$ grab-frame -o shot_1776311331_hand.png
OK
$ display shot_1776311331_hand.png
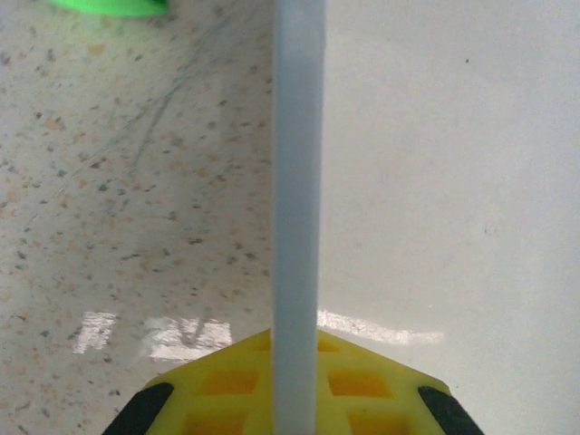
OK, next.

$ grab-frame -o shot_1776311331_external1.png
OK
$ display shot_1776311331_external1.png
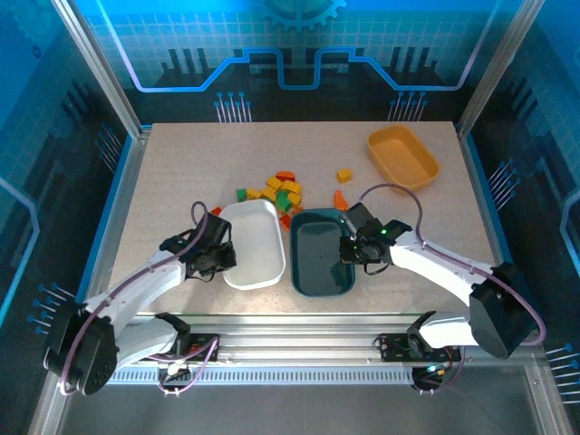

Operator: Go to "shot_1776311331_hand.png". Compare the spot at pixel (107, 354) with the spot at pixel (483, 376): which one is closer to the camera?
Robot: The spot at pixel (107, 354).
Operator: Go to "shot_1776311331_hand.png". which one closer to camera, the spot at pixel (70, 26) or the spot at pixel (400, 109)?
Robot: The spot at pixel (70, 26).
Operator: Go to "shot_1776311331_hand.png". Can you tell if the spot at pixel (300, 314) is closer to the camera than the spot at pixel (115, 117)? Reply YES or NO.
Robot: YES.
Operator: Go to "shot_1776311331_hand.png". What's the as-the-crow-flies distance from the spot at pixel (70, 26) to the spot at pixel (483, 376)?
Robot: 223 millimetres.
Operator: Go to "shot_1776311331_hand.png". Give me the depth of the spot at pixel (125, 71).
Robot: 122 millimetres.
